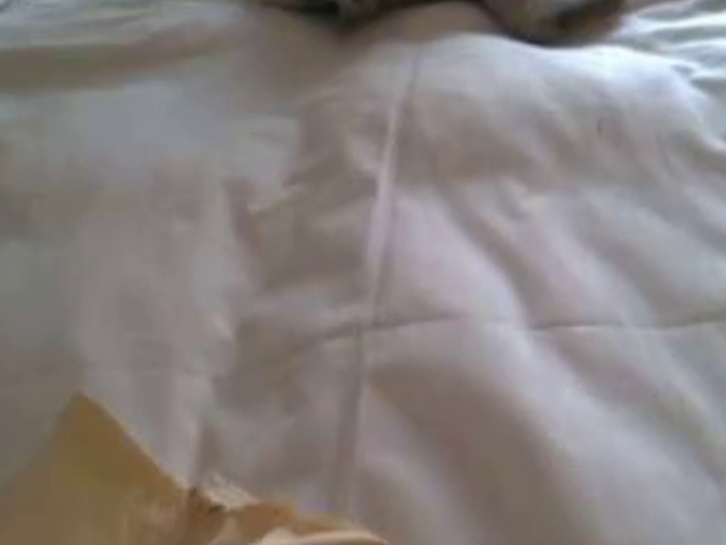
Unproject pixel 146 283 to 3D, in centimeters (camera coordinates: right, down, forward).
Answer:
(-13.0, 0.6, 44.5)

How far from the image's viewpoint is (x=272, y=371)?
366mm

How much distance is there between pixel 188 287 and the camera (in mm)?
438

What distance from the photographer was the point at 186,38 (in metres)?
0.815

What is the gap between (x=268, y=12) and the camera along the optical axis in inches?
33.76

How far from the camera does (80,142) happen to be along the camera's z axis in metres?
0.628

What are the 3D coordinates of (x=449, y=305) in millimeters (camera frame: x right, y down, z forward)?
(45, 13, 370)

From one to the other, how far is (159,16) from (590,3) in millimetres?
501

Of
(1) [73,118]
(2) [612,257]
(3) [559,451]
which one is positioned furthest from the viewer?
(1) [73,118]

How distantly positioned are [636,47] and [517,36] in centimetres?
11.9

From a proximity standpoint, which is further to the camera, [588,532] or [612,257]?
[612,257]

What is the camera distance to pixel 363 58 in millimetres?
688

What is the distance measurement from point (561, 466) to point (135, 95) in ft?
1.760

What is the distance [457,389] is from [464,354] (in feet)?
0.065

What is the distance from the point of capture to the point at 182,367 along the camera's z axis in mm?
384

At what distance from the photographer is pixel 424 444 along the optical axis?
12.00 inches

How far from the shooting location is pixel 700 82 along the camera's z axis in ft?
1.717

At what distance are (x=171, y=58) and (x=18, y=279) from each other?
342 millimetres

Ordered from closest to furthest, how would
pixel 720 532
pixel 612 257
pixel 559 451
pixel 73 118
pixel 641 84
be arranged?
pixel 720 532 < pixel 559 451 < pixel 612 257 < pixel 641 84 < pixel 73 118

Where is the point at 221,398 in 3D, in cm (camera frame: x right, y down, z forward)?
(-7.0, 4.8, 36.1)

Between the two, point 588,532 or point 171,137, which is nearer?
point 588,532

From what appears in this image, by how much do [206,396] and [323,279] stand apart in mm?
87

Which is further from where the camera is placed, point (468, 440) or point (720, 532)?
point (468, 440)
